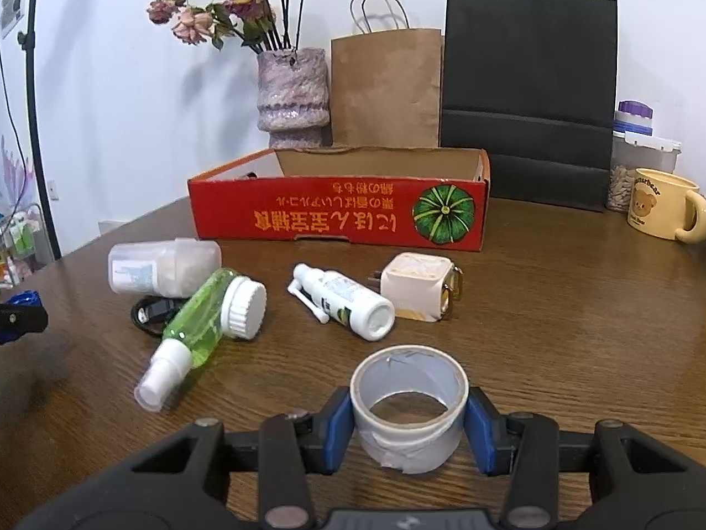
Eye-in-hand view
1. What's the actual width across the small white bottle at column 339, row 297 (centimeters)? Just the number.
2.8
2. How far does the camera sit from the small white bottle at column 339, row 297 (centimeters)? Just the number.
26.5
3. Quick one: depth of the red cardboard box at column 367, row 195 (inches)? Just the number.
15.1
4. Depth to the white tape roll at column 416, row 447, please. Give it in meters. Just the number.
0.124
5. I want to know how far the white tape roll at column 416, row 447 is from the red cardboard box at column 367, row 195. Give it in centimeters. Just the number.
30.2
